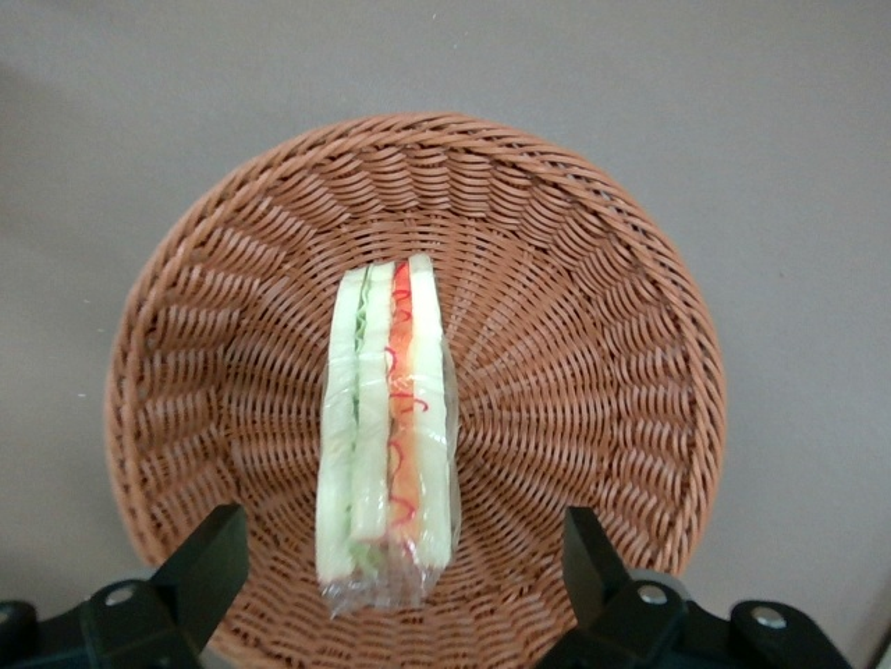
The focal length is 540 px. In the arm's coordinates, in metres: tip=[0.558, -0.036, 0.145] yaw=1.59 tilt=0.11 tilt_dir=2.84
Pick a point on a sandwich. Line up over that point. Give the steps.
Sandwich: at (386, 446)
Spot straight below the gripper: (411, 485)
Offset right in the image ≈ -0.010 m
Offset up in the image ≈ 0.012 m
Image right, in the arm's axes = (cos(yaw), sin(yaw)) = (cos(1.59), sin(1.59)) = (-0.019, 1.000)
Image up, in the arm's axes = (-sin(yaw), cos(yaw)) = (-1.000, -0.019)
Move = offset right × image right + offset up × image up = -0.010 × (-0.019, 1.000) + 0.012 × (-1.000, -0.019) = (-0.012, -0.010) m
Target = tip + move = (0.558, -0.036) + (-0.012, -0.010) = (0.546, -0.046) m
Distance to move = √((-0.012)² + (-0.010)²) = 0.016 m
Lined up to begin with (within 0.02 m)? 0.016 < 0.02, so yes
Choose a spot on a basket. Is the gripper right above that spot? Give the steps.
Basket: at (599, 349)
Spot straight below the gripper: (411, 485)
Offset right in the image ≈ 0.100 m
Offset up in the image ≈ 0.038 m
Image right, in the arm's axes = (cos(yaw), sin(yaw)) = (cos(1.59), sin(1.59)) = (-0.019, 1.000)
Image up, in the arm's axes = (-sin(yaw), cos(yaw)) = (-1.000, -0.019)
Move = offset right × image right + offset up × image up = 0.100 × (-0.019, 1.000) + 0.038 × (-1.000, -0.019) = (-0.040, 0.099) m
Target = tip + move = (0.558, -0.036) + (-0.040, 0.099) = (0.518, 0.063) m
Distance to move = √((-0.040)² + 0.099²) = 0.107 m
Lined up (within 0.02 m)? 0.107 ≥ 0.02, so no
